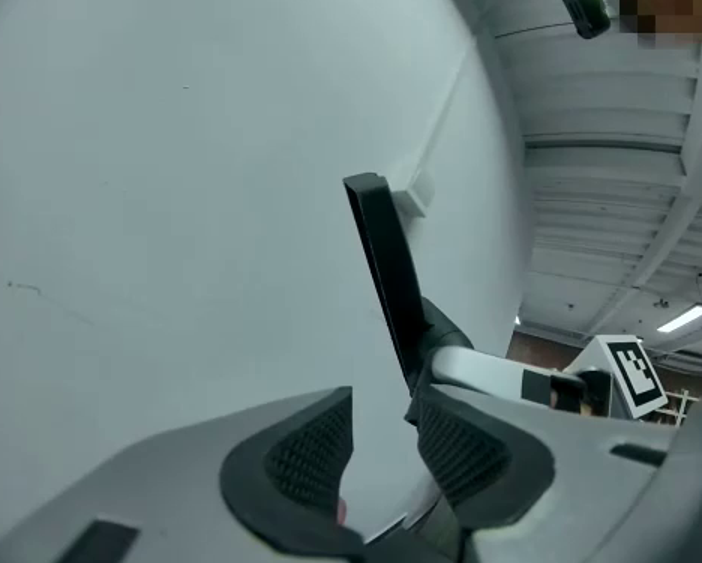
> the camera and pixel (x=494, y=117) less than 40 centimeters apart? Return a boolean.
False
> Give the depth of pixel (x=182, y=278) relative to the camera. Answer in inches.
9.3
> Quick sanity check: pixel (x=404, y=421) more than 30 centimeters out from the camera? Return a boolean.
True
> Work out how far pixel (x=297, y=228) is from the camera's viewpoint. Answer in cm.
31.6
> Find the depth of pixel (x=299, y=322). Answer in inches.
13.5
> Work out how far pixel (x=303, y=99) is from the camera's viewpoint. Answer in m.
0.275
